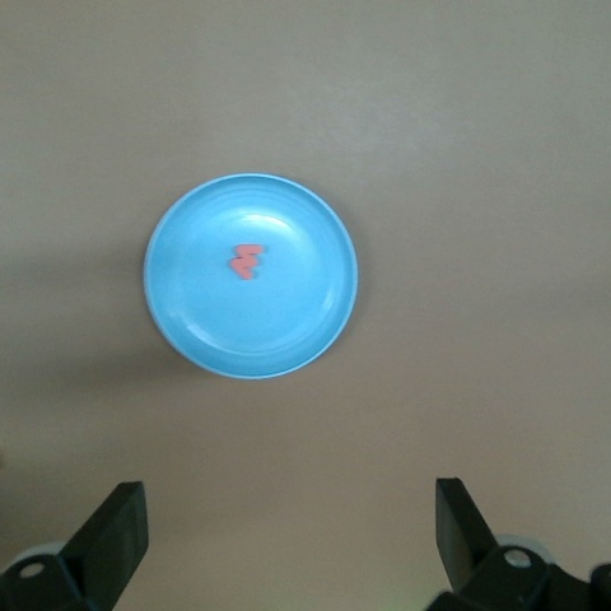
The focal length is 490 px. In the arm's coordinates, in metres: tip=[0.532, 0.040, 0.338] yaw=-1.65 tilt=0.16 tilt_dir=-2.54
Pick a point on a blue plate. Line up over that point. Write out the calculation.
Blue plate: pixel (252, 276)
Where the gripper would land: (276, 288)
Offset right in the picture ≈ -0.022 m
Offset up in the picture ≈ 0.012 m
Picture right, in the arm's axes = (cos(yaw), sin(yaw)) = (cos(-1.65), sin(-1.65)) = (-0.079, -0.997)
Picture up, in the arm's axes = (-sin(yaw), cos(yaw)) = (0.997, -0.079)
Move = offset right × picture right + offset up × picture up = -0.022 × (-0.079, -0.997) + 0.012 × (0.997, -0.079) = (0.014, 0.021) m
Target = tip + move = (0.532, 0.040) + (0.014, 0.021) = (0.546, 0.061) m
Length of the move = √(0.014² + 0.021²) = 0.025 m
Lined up before the move (within 0.02 m)? 0.025 ≥ 0.02, so no
